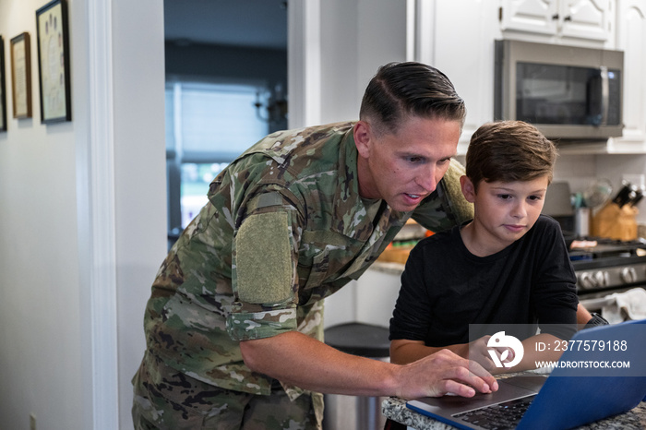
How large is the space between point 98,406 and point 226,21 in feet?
15.3

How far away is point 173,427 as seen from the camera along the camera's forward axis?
157 centimetres

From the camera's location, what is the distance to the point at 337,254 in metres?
1.38

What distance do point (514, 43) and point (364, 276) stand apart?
1208 millimetres

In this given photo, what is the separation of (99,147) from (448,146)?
1.32 metres

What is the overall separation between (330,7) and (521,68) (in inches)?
34.9

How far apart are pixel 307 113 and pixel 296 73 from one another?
7.5 inches

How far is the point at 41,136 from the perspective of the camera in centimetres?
252

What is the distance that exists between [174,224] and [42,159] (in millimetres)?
4610

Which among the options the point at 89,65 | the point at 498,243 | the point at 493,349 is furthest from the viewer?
the point at 89,65

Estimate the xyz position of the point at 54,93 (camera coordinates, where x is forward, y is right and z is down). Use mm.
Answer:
(2316, -956, -433)

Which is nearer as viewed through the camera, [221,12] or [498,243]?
[498,243]

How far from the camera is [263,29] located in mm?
6477

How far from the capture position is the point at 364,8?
2.94 metres

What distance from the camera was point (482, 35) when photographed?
2.77m

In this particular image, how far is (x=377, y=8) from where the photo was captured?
2838 mm

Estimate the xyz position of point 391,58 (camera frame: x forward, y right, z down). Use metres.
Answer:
(2.76, 0.29, -0.66)

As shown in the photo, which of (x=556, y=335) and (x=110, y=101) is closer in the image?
(x=556, y=335)

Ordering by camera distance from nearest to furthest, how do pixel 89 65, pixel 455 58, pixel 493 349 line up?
pixel 493 349
pixel 89 65
pixel 455 58

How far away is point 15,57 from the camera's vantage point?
2.71 meters

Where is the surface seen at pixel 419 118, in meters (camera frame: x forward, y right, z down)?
(1.16, 0.17, -0.17)

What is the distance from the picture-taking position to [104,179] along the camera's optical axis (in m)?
2.12

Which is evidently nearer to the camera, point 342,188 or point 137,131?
point 342,188
